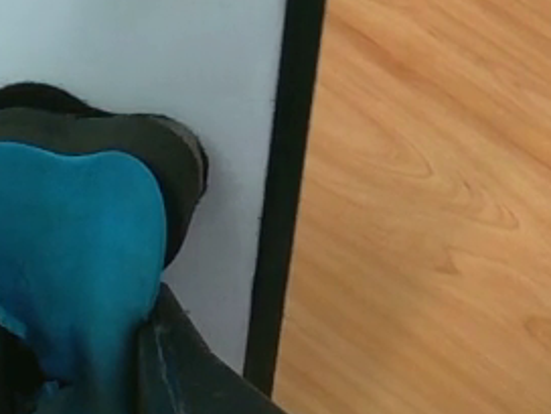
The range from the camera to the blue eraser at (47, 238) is 0.110 m.
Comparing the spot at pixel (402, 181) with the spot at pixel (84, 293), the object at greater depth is the spot at pixel (402, 181).
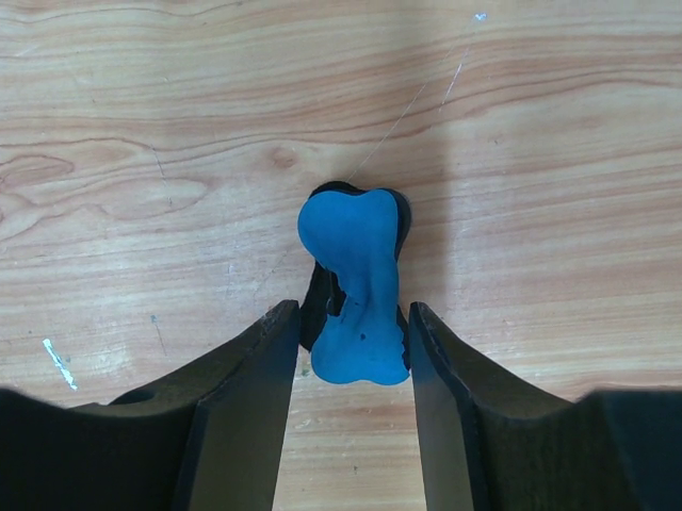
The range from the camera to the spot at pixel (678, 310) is 0.169 m.
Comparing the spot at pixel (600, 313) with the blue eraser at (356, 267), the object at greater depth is the spot at pixel (600, 313).
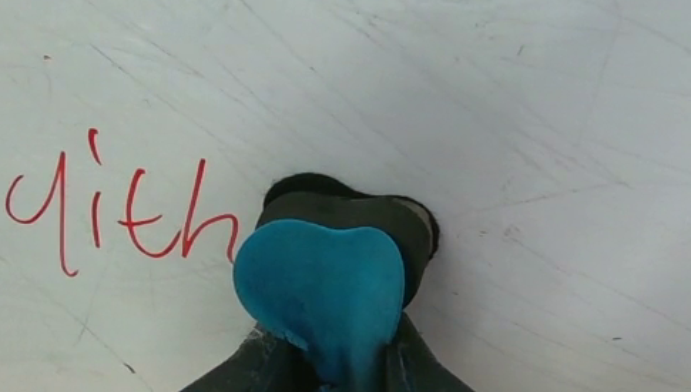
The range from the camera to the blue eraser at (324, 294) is 0.113 m.
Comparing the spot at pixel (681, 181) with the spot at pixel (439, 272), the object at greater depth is the spot at pixel (439, 272).
